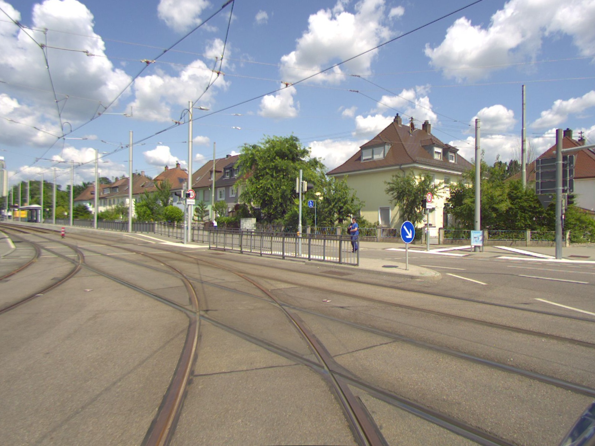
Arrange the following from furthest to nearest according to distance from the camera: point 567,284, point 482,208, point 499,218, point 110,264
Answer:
point 499,218 → point 482,208 → point 110,264 → point 567,284

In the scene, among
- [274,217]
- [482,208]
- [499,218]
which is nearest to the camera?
[482,208]

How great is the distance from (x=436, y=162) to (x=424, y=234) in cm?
729

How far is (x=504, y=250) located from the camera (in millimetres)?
21824

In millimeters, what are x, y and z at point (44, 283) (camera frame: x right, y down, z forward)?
(-5682, 1310, 8483)

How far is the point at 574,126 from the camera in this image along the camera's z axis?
39413 millimetres

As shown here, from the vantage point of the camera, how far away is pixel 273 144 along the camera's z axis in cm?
3605

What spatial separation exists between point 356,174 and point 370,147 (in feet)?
9.03

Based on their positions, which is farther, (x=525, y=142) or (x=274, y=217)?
(x=274, y=217)

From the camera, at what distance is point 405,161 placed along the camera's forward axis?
2980cm

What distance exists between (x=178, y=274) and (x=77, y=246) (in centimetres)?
1244

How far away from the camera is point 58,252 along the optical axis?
16416 millimetres

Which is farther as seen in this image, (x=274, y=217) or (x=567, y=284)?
(x=274, y=217)

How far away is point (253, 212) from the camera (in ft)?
128

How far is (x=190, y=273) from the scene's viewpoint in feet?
33.0

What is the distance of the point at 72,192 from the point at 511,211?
5167 cm

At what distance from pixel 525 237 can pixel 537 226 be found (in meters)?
1.11

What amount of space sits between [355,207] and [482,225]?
48.1 ft

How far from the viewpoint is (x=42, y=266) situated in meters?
11.5

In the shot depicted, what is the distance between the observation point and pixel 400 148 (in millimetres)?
32042

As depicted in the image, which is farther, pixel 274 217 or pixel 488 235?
pixel 274 217

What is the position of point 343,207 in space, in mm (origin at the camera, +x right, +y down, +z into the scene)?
(3754, -1209, 29769)

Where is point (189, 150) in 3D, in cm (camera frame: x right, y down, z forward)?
(-693, -447, 2382)
